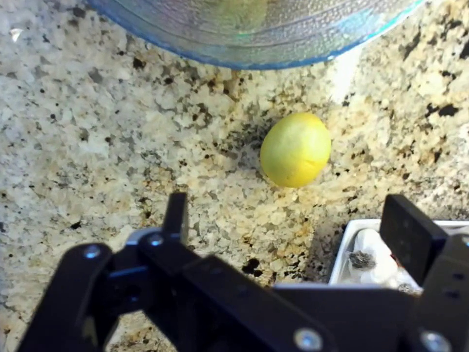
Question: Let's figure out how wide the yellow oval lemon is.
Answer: about 5.7 centimetres

